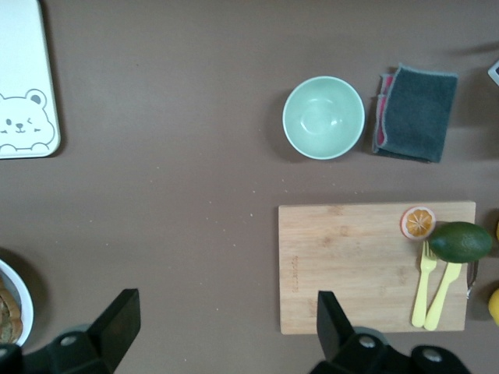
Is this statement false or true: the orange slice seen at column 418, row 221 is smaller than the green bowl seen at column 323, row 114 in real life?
true

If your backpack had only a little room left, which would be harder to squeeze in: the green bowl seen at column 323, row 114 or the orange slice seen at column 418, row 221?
the green bowl

